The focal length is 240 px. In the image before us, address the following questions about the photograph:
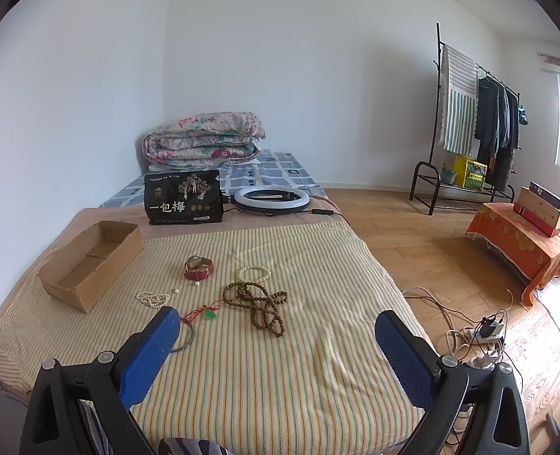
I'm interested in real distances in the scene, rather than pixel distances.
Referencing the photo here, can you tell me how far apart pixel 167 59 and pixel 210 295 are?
6.110 feet

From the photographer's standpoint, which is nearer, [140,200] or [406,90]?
[140,200]

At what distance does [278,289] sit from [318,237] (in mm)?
215

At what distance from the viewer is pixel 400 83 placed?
62.92 inches

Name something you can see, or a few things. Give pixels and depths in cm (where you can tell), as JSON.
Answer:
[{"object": "orange cover", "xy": [519, 238]}, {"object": "wooden floor", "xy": [408, 234], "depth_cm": 133.0}, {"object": "power strip", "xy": [484, 336]}, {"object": "green pendant", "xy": [207, 313], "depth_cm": 36.1}]

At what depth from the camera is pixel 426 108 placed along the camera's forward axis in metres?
1.70

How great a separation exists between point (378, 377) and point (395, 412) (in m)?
0.06

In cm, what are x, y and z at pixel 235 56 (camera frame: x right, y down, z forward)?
(-32.3, -130.2, 141.4)

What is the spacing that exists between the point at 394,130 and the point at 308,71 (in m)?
0.90

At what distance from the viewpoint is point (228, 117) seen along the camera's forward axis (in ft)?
4.05

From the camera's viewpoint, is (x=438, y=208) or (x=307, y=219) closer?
(x=307, y=219)

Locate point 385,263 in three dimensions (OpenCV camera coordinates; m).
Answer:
(0.516, 0.172, 1.062)

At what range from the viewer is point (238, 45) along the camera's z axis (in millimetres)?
1375

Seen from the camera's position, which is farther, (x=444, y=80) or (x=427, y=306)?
(x=444, y=80)

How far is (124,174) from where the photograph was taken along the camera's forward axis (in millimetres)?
1068

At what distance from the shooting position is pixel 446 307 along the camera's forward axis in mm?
769

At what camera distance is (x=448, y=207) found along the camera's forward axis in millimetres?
1701

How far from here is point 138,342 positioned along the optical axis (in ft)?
0.23
